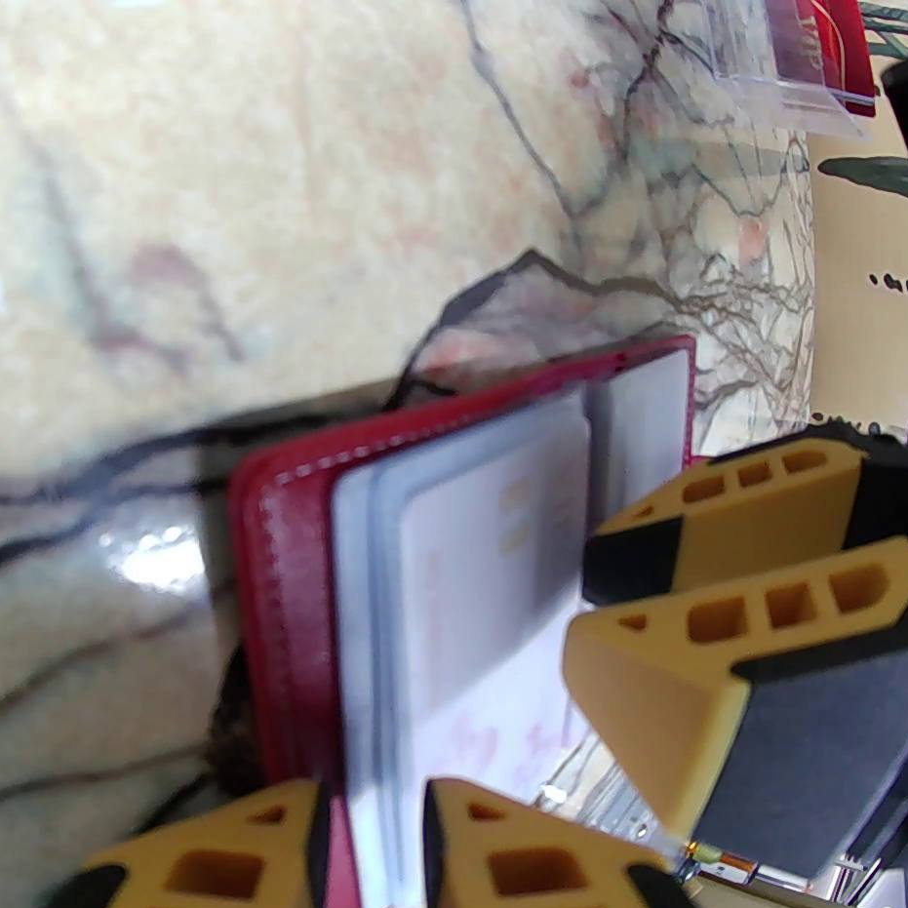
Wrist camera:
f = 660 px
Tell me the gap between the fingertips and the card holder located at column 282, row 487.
approx. 0.049 m
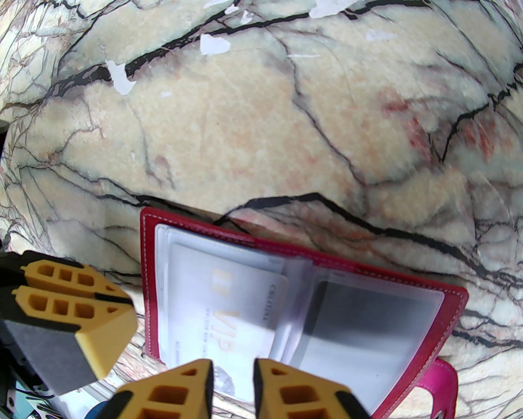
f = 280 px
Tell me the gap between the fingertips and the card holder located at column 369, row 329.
approx. 0.052 m
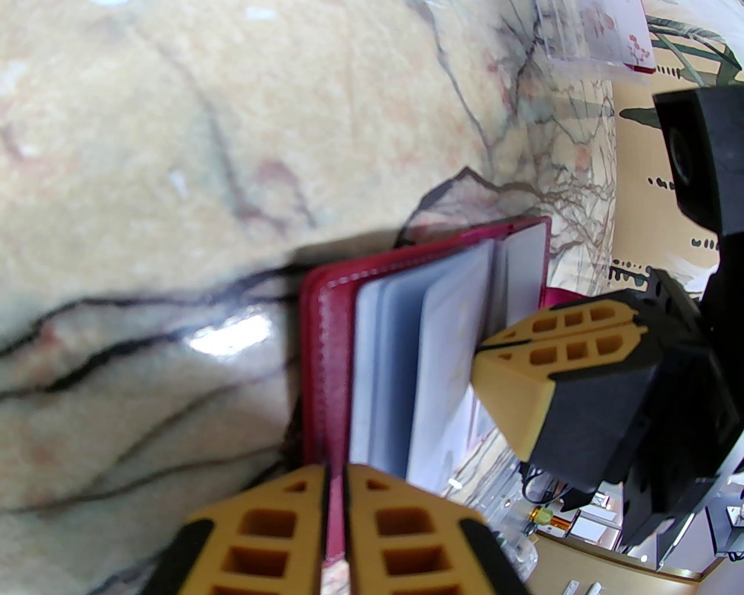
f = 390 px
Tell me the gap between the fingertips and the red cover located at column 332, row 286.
approx. 0.049 m
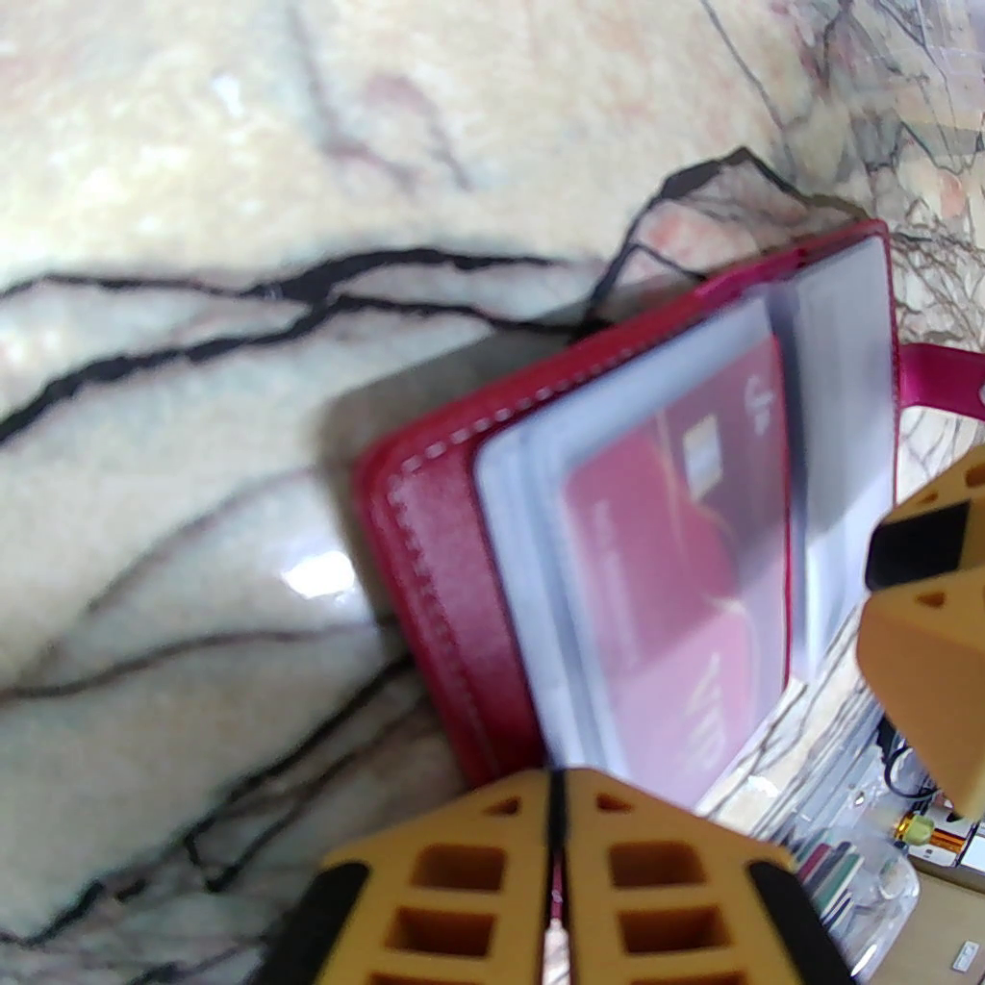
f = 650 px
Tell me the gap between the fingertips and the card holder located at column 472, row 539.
approx. 0.044 m
